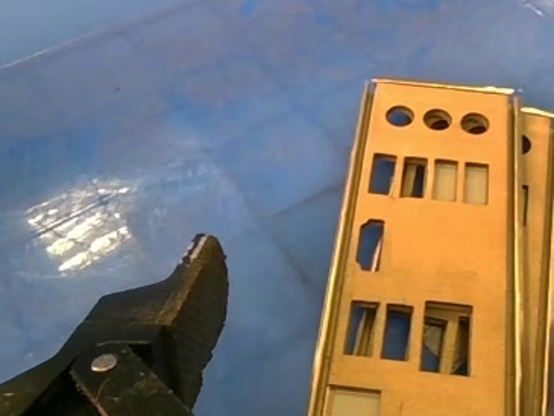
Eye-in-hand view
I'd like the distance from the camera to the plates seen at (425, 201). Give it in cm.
approximately 16.6 centimeters
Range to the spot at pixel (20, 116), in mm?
approximately 210 millimeters
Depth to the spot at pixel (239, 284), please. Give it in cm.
approximately 16.9 centimeters
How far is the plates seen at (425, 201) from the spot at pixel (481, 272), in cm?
approximately 2.5 centimeters
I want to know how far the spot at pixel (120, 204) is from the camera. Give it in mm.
approximately 188 millimeters
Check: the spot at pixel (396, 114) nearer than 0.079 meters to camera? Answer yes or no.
no
